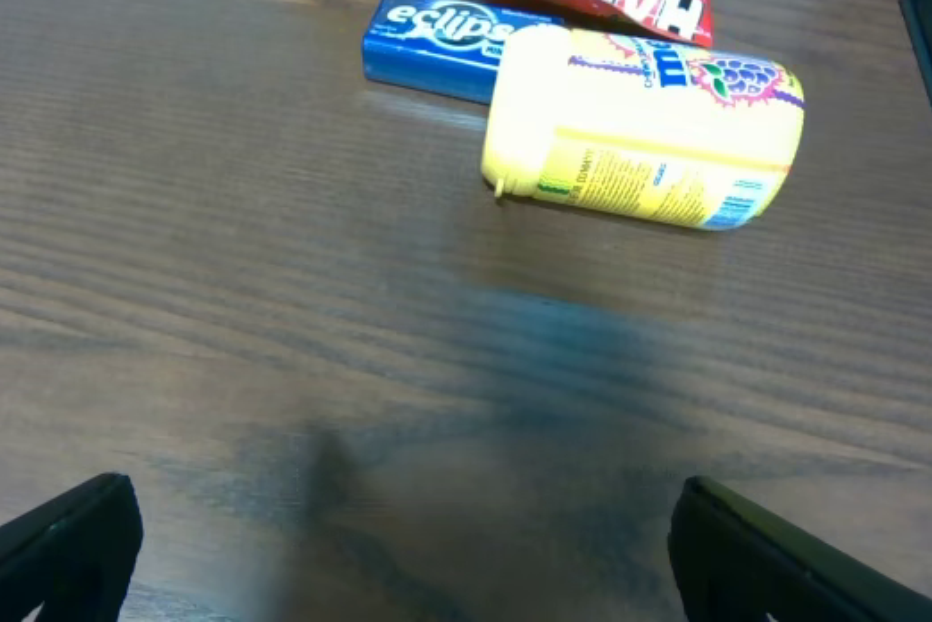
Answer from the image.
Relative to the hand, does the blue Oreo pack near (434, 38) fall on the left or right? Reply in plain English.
The side of the gripper that the blue Oreo pack near (434, 38) is on is the right.
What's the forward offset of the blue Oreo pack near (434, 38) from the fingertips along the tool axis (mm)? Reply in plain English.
Along the gripper's pointing direction, the blue Oreo pack near (434, 38) lies ahead of the fingertips by 182 millimeters.
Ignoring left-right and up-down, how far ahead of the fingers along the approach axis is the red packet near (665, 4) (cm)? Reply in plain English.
Ignoring sideways offset, the red packet near (665, 4) is ahead of the fingertips along the tool axis by 20.6 centimeters.
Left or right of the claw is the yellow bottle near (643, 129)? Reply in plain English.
Horizontally, the yellow bottle near (643, 129) is offset from the gripper to the right.
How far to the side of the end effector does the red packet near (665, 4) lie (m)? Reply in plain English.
To line the gripper up with the red packet near (665, 4), it needs to move 0.113 meters right.
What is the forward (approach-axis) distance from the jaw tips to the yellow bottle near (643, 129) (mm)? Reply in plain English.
The approach-axis offset between the TCP and the yellow bottle near (643, 129) is 108 millimeters.
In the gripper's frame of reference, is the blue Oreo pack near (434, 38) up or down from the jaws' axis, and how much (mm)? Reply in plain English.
The up/down offset of the blue Oreo pack near (434, 38) from the tool axis, in gripper coordinates, is 65 millimeters up.
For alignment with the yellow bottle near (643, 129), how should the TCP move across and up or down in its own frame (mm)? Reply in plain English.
To center the yellow bottle near (643, 129) on the tool axis, the gripper moves 73 millimeters right and 42 millimeters up.
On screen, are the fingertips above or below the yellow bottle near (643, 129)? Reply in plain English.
The fingertips appear below the yellow bottle near (643, 129) in the photo.
